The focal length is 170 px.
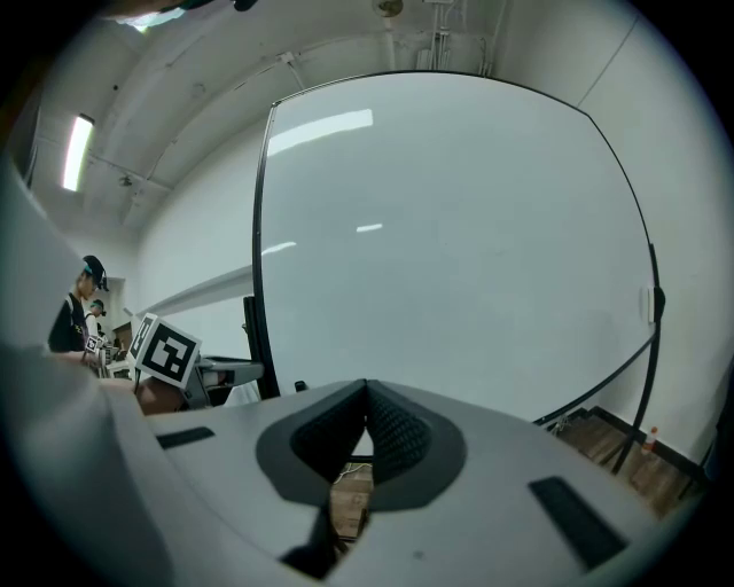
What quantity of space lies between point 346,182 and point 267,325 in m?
0.283

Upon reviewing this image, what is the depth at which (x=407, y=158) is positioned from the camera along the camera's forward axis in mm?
248

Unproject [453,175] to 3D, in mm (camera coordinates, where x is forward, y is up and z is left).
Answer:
(235, 192, -138)

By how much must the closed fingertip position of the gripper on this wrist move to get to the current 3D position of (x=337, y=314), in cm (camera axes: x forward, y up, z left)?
(15.7, 1.9, 4.2)

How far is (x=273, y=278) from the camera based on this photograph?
0.281 m

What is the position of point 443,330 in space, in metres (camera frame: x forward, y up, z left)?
(0.239, -0.055, -0.108)

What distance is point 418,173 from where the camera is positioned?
0.245 metres

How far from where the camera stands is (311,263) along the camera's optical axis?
0.270 meters

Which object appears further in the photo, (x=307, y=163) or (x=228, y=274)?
(x=228, y=274)

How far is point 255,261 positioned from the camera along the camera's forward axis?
0.920 feet

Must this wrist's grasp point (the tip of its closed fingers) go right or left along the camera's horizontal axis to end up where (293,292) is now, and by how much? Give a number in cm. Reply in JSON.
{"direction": "left", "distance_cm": 12.1}

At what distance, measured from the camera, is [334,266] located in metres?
0.264

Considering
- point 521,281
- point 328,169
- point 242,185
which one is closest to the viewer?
point 521,281

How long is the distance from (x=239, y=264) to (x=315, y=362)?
3.664 ft

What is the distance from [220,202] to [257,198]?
1395mm

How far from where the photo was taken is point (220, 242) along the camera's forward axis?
1044 millimetres

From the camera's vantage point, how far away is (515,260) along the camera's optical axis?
0.220 meters

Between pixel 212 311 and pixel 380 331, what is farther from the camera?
pixel 212 311

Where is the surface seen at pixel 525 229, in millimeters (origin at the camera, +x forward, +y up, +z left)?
(216, 103, -256)

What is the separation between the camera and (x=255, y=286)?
27.7cm

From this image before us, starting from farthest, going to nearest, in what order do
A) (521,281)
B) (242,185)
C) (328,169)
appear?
1. (242,185)
2. (328,169)
3. (521,281)

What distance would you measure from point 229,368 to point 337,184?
339mm

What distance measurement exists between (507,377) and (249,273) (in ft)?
4.562

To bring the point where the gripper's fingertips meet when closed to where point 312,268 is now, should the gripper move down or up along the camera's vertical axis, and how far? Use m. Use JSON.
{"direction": "up", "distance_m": 0.092}

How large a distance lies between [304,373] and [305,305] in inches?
4.63

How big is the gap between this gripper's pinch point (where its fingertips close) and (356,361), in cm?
16.2

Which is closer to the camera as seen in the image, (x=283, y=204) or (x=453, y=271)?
(x=453, y=271)
